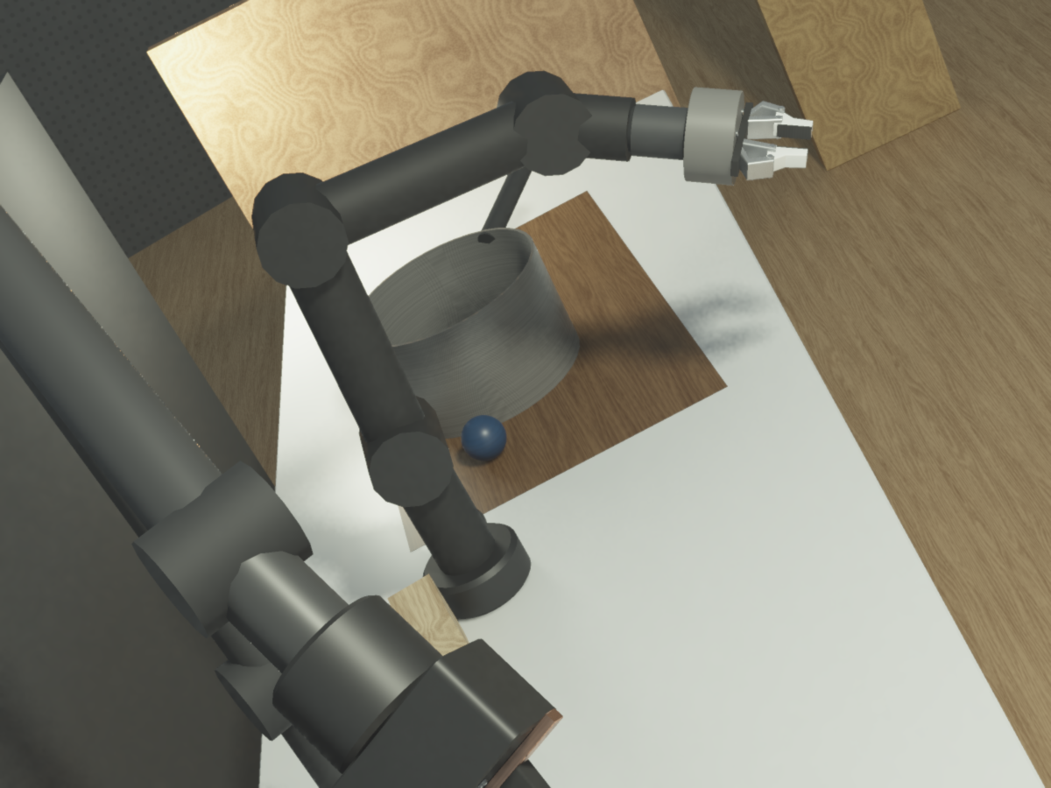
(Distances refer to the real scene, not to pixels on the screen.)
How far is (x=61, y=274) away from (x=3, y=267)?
110.7cm

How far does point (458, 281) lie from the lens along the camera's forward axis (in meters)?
1.811

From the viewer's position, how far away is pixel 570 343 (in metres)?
1.709

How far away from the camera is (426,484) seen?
53.76 inches

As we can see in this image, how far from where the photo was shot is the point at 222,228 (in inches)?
181.11

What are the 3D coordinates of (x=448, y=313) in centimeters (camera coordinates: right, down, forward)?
(-8.0, -8.4, 182.4)

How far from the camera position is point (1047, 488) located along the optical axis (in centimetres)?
227.1

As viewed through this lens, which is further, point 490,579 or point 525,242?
point 525,242

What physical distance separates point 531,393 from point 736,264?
9.73 inches

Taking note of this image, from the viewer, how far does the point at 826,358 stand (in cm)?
276.8

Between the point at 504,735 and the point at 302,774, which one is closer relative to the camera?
the point at 504,735

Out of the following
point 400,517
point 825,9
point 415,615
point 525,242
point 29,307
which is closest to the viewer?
point 29,307

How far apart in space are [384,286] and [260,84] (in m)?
0.489

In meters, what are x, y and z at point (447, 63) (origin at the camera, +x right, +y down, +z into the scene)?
(-0.096, -0.410, 2.155)

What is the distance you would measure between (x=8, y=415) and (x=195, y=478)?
0.904 meters

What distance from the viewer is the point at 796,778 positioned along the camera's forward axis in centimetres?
111.8

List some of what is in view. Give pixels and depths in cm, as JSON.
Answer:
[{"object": "pot", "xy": [490, 342], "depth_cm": 163.5}]

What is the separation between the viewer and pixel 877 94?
127.53 inches
